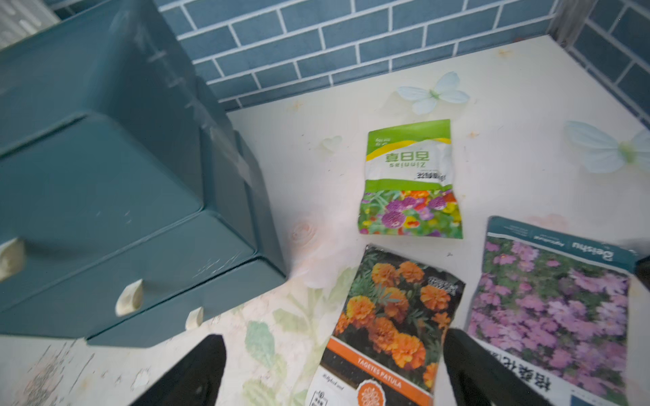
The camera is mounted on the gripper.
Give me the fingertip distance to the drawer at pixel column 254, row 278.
The distance separating the drawer at pixel column 254, row 278 from the fingertips is 168 millimeters.
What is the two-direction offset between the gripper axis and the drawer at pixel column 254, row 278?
In the gripper's frame, pointing the fingers straight at the drawer at pixel column 254, row 278 calls for a shift of 80 millimeters left and 81 millimeters down.
